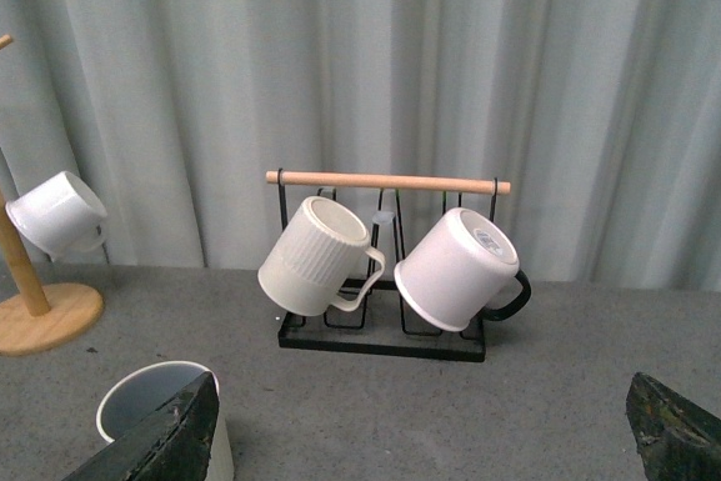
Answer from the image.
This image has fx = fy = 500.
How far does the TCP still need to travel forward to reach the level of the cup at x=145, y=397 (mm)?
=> 205 mm
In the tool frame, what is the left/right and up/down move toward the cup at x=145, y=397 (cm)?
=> 18.2 cm to the left and 20.3 cm down
